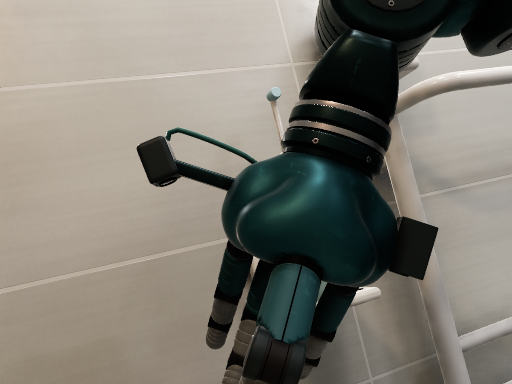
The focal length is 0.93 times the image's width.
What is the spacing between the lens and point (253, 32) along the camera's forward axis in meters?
0.600

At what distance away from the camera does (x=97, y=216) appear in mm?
497

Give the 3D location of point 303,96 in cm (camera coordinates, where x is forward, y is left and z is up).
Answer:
(28.2, -2.8, 5.6)

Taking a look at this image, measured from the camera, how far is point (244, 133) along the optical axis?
22.46 inches

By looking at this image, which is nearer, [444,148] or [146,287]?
[146,287]

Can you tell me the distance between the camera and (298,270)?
226mm

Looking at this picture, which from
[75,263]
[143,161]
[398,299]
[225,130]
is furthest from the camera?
[398,299]

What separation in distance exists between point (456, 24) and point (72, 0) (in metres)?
0.422

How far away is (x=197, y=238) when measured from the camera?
20.80 inches

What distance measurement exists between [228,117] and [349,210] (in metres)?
0.355

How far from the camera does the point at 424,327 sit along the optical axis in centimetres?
60.7

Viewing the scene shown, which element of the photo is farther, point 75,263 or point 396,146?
point 396,146

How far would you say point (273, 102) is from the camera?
517mm

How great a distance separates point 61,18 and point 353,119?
407 mm

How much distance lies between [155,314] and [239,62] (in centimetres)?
31.2

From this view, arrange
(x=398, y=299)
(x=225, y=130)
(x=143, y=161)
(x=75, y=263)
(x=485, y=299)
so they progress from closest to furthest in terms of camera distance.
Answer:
(x=143, y=161) < (x=75, y=263) < (x=225, y=130) < (x=398, y=299) < (x=485, y=299)

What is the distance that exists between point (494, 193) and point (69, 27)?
1.970ft

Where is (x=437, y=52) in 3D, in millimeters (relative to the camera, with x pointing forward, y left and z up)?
(699, -266, 204)

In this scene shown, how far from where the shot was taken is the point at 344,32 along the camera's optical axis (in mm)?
251

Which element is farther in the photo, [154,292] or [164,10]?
[164,10]

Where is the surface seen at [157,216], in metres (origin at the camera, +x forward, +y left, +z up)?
(0.518, 0.107, -0.027)

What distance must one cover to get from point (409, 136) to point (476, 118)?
128mm

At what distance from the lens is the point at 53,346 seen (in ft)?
1.514
